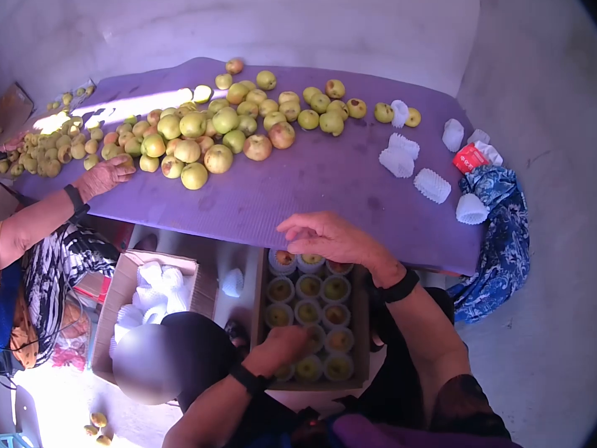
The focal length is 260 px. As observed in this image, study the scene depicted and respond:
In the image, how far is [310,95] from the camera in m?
0.712

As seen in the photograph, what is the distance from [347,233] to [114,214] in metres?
0.554

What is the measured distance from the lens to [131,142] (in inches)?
23.57

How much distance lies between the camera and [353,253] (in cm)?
33.6

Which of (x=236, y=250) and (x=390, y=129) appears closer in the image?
(x=390, y=129)

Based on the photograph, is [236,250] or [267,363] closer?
[267,363]

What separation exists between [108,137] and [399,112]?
3.023ft

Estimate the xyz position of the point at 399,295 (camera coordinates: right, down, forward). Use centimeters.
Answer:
(14.5, 9.8, 33.1)

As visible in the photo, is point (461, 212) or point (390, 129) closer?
point (461, 212)

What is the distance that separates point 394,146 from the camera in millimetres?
599

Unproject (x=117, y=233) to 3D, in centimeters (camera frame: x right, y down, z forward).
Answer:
(-73.0, 3.9, 85.7)

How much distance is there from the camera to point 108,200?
545 millimetres

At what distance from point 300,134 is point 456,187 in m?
0.451

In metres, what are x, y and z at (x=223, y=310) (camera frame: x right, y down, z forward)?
(-0.256, 0.305, 0.837)

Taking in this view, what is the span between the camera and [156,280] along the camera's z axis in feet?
2.275

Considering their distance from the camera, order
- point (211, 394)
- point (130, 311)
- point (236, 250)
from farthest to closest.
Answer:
1. point (236, 250)
2. point (130, 311)
3. point (211, 394)

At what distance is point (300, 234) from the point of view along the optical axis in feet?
1.366

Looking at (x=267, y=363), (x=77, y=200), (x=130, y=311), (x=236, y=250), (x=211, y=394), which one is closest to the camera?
(x=211, y=394)

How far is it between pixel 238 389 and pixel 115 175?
0.552 meters

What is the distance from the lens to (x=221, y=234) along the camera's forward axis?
510 millimetres

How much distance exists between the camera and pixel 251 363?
0.356 m

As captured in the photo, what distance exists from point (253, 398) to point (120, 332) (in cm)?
47.7

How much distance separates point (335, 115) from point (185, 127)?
386 millimetres
